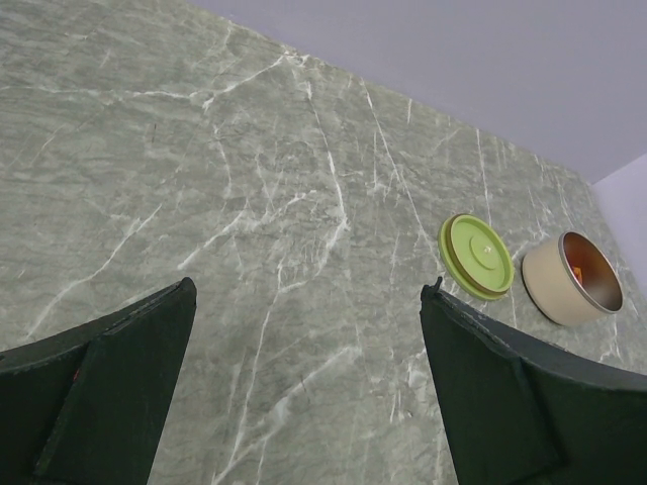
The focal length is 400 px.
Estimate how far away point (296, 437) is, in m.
0.29
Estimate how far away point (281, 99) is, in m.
0.45
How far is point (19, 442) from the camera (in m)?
0.07
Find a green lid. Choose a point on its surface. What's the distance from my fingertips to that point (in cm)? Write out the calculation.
Where the fingertips would meet: at (306, 292), depth ~ 14.9 cm
Green lid: at (475, 255), depth ~ 47.9 cm
Forward = object depth - fingertip depth = 47.9 - 14.9 = 33.0 cm
Right of the fingertips ~ 19.2 cm
Down from the fingertips ~ -0.6 cm
Straight-line distance = sqrt(forward**2 + right**2 + down**2) = sqrt(33.0**2 + 19.2**2 + (-0.6)**2) = 38.2 cm
